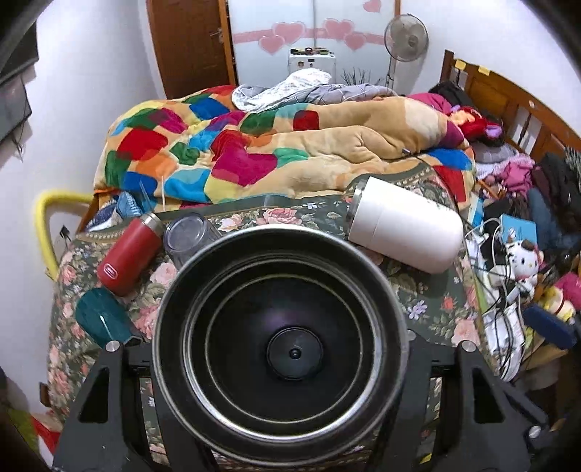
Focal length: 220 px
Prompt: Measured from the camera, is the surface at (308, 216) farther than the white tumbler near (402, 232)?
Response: yes

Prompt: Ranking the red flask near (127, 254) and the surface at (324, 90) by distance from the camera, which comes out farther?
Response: The surface at (324, 90) is farther.

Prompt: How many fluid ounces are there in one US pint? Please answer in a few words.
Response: 16 fluid ounces

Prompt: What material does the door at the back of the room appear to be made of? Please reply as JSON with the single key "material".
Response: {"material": "wood"}

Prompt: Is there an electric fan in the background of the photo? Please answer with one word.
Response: Yes

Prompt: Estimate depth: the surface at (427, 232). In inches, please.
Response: 8 inches or so.

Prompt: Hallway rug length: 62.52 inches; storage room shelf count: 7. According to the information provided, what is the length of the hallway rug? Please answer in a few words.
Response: 62.52 inches

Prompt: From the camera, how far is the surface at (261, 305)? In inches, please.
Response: I'd say 4 inches.

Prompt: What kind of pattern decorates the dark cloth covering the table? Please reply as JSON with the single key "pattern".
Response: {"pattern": "floral"}

